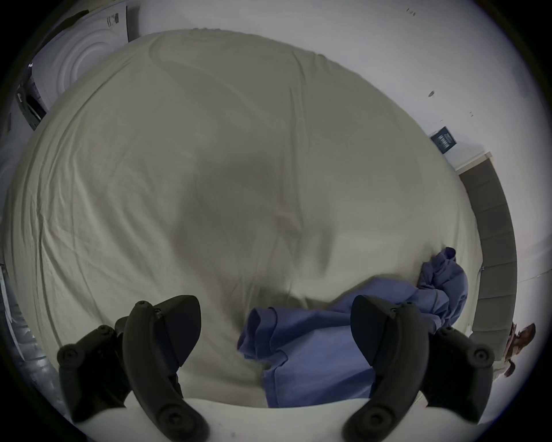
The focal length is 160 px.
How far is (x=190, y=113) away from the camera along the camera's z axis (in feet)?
0.505

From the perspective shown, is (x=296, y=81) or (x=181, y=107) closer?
(x=181, y=107)

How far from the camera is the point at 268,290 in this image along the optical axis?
13.1cm

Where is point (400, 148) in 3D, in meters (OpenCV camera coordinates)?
(0.289, -0.169, 0.285)

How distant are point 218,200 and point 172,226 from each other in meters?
0.047

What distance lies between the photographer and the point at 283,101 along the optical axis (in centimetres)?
20.4

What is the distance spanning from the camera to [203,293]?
0.116 m

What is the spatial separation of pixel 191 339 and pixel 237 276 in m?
0.064

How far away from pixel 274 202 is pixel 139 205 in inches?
5.13

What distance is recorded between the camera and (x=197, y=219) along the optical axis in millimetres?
130

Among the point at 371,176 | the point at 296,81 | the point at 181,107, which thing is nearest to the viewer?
the point at 181,107

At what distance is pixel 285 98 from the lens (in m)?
0.208

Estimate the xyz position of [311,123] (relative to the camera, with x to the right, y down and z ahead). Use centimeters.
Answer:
(5.0, -14.1, 20.4)

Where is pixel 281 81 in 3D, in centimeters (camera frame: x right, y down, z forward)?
(1.0, -25.6, 22.6)

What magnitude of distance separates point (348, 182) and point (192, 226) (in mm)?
182

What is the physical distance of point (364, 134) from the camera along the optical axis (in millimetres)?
243

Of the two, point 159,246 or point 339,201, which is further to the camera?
point 339,201

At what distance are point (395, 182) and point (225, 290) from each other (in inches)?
11.66

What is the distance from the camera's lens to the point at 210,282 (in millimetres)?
120

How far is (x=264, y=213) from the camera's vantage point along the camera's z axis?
0.147m

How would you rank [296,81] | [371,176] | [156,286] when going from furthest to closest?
[296,81] > [371,176] > [156,286]

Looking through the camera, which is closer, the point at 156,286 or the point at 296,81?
the point at 156,286

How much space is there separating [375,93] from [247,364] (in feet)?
2.508
